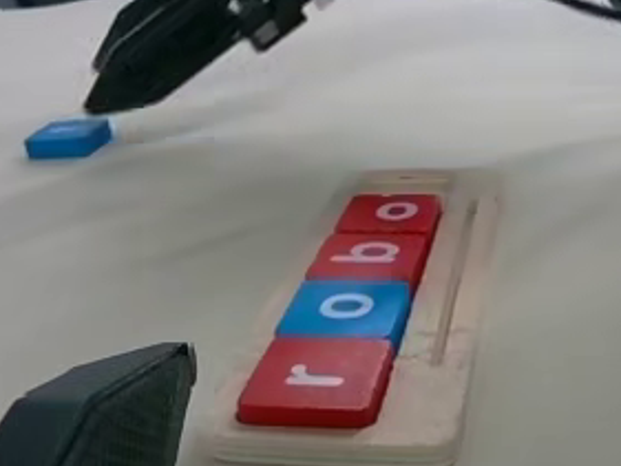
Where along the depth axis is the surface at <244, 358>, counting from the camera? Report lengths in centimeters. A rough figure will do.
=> 22
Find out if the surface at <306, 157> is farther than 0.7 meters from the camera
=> No
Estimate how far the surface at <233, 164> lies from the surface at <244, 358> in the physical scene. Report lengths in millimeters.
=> 159
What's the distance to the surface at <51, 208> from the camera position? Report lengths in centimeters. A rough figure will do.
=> 35
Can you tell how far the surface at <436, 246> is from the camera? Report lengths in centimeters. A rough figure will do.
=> 27
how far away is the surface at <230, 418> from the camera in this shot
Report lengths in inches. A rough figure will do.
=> 8
